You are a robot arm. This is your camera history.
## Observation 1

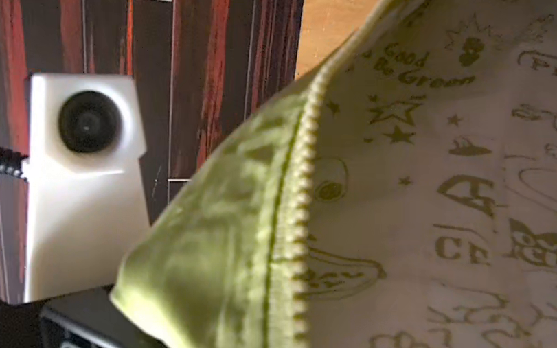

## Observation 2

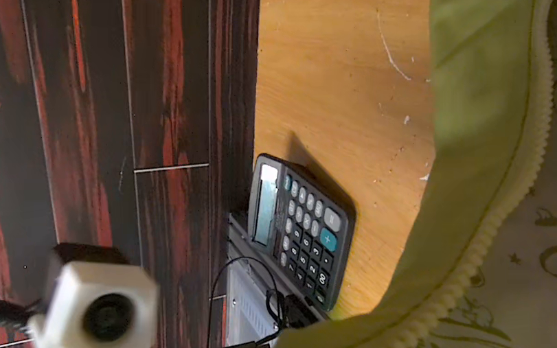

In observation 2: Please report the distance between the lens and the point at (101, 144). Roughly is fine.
The point at (101, 144) appears at a camera distance of 62 cm.
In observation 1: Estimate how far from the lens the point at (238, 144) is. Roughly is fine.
Measured from the camera, the point at (238, 144) is 11 cm away.
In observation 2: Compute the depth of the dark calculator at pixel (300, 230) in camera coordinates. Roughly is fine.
The depth of the dark calculator at pixel (300, 230) is 49 cm.
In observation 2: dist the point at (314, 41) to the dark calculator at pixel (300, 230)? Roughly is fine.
Between the point at (314, 41) and the dark calculator at pixel (300, 230), the distance is 18 cm.
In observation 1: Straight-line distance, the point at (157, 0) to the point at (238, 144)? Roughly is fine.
The distance separating the point at (157, 0) and the point at (238, 144) is roughly 57 cm.
